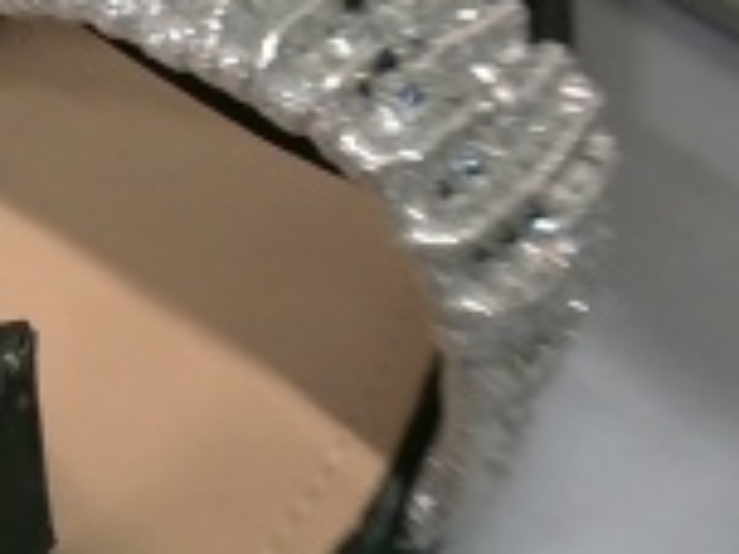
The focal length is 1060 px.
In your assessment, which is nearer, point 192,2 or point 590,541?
point 192,2

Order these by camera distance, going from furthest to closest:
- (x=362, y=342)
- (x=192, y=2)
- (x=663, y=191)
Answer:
(x=663, y=191)
(x=362, y=342)
(x=192, y=2)

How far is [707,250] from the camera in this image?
137 millimetres

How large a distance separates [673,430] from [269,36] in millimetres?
67

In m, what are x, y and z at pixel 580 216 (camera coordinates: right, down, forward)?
(0.019, -0.006, 0.098)

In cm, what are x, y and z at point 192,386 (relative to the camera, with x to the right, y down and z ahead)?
(-2.0, 1.3, 12.2)

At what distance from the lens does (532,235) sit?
3.75 inches

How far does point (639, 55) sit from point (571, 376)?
0.052 metres

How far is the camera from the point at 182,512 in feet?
0.376

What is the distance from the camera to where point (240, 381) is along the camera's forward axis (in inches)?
4.76

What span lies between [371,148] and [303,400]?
0.123ft

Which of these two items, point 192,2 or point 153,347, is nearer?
point 192,2

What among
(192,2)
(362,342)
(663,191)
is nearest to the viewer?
(192,2)

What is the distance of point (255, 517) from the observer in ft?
0.374

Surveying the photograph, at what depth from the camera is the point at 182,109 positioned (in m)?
0.131

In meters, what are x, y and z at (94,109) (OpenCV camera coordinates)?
(-0.034, -0.021, 0.133)

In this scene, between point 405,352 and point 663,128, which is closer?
point 405,352

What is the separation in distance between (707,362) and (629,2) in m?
0.059

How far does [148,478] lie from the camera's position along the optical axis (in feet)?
0.370

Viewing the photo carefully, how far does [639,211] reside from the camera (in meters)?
0.140

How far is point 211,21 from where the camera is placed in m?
0.096

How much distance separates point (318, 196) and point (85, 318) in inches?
1.21
